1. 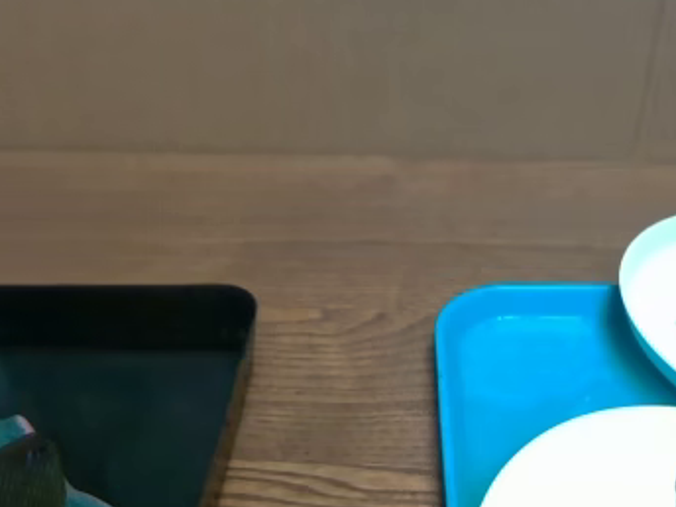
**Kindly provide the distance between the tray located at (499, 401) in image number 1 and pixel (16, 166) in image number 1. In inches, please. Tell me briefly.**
Roughly 21.1in in a straight line.

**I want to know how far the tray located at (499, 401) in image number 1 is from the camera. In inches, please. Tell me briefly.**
12.9in or so.

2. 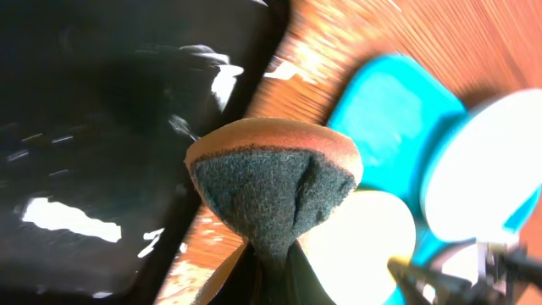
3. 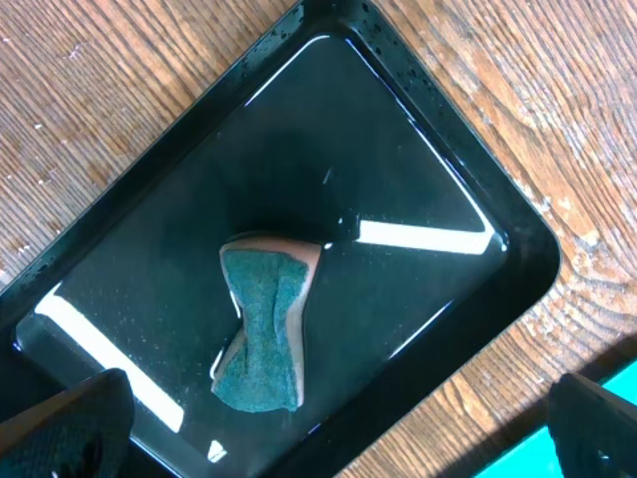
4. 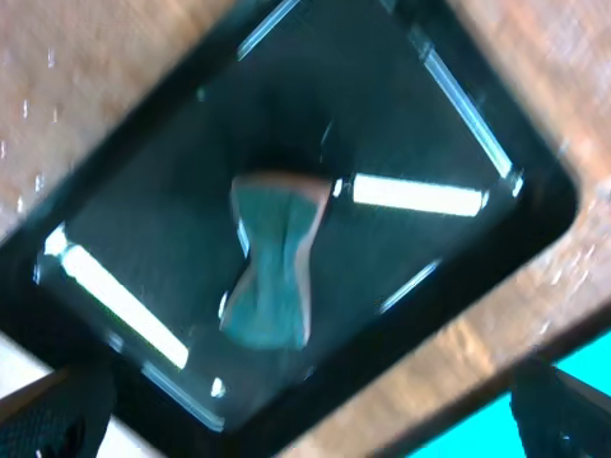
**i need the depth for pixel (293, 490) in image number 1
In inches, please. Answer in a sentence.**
The camera is 11.5in from pixel (293, 490) in image number 1.

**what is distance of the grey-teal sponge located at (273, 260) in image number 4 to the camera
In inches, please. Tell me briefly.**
8.4in.

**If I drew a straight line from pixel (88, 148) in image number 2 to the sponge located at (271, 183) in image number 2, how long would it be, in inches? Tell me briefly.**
Straight line: 6.4in.

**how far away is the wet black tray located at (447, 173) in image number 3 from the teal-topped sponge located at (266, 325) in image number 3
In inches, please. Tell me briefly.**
Straight line: 5.1in.

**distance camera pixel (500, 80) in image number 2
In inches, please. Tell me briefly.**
12.2in.

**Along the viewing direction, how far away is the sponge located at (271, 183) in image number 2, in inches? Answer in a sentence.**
It's about 2.7in away.

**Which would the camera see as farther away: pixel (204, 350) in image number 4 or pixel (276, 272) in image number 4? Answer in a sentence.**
I'd go with pixel (204, 350) in image number 4.

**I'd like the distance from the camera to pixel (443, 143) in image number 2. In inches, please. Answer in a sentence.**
It's about 11.1in away.

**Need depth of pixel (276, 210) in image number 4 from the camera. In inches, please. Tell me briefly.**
Roughly 8.1in.

